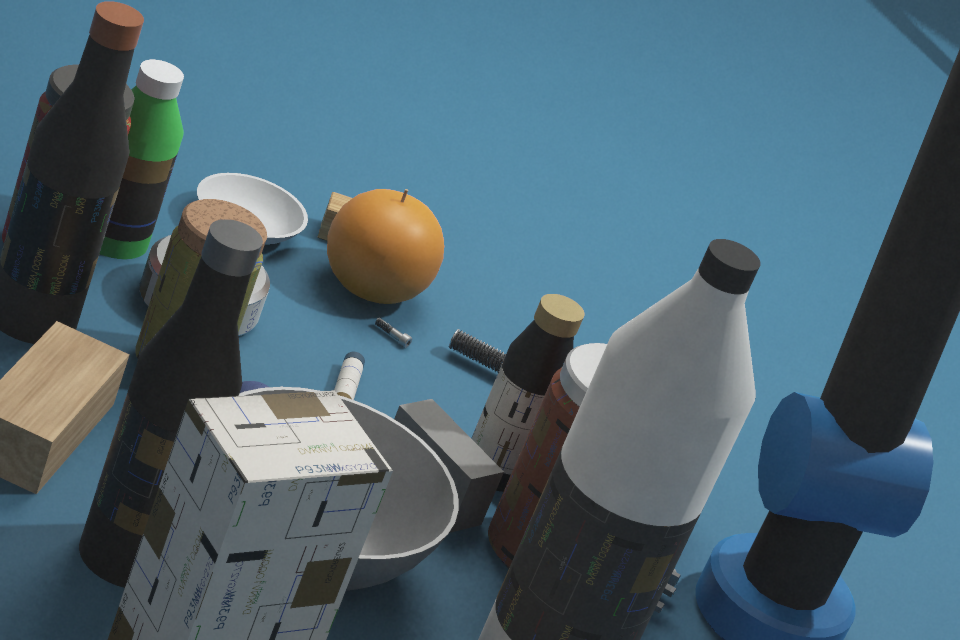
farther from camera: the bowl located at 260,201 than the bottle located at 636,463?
yes
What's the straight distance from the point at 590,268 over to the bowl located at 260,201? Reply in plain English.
The Euclidean distance from the point at 590,268 to the bowl located at 260,201 measures 0.27 metres.
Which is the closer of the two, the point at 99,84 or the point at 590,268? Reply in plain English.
Depth-wise, of the point at 99,84 and the point at 590,268, the nearer is the point at 99,84.
